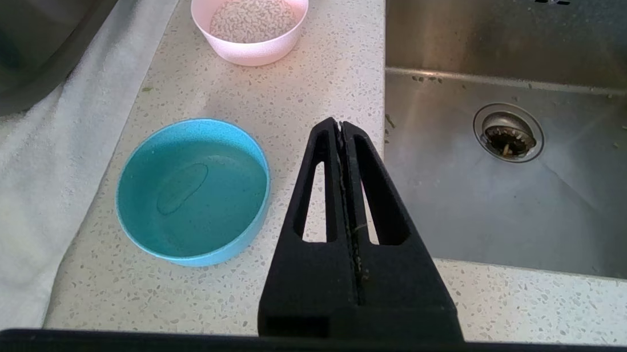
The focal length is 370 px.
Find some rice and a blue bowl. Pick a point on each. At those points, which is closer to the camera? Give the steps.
Rice: at (253, 19), depth ≈ 43.4 cm
Blue bowl: at (192, 194), depth ≈ 32.8 cm
Compare the depths: 32.8 < 43.4
Closer to the camera: blue bowl
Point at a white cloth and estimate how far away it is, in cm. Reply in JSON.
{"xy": [21, 161], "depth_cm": 34.1}
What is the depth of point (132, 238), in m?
0.257
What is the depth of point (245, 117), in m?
0.377
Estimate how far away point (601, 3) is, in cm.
44.8
